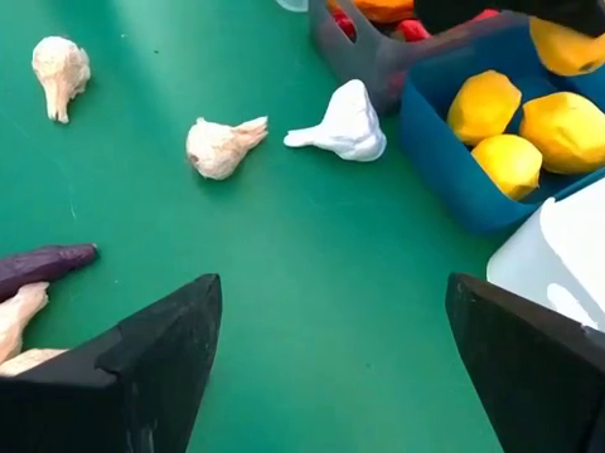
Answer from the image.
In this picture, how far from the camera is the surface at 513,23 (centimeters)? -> 31.1 centimeters
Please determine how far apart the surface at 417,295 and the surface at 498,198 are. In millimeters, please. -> 84 millimeters
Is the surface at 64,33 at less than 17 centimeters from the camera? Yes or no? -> No
